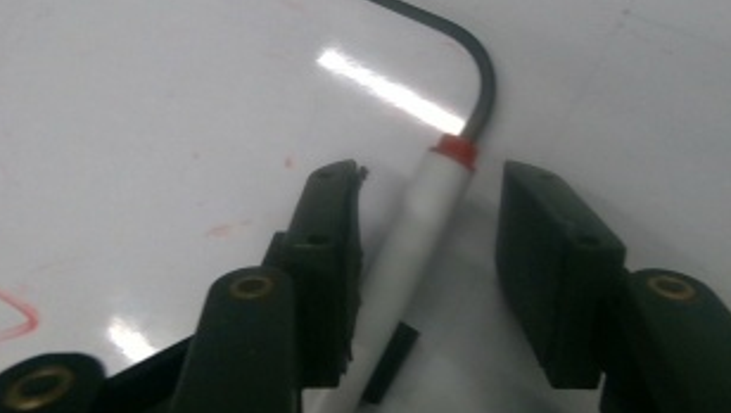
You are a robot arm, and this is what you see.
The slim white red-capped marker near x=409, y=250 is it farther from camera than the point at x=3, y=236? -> no
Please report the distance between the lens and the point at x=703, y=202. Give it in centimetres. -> ~10.4cm
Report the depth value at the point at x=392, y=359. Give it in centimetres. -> ~10.5cm
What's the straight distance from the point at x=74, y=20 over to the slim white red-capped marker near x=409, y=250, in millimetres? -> ~122mm
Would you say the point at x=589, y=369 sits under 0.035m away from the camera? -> no
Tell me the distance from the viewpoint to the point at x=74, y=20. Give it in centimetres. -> ~15.1cm
